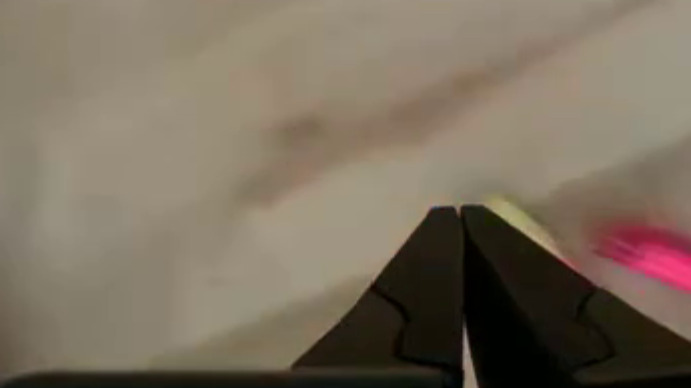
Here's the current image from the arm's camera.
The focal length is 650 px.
### Quick one: gripper-relative move to the pink pen, all three components? Reply in plain English.
Travel 7.2 cm to the right, 5.4 cm down and 7.6 cm forward.

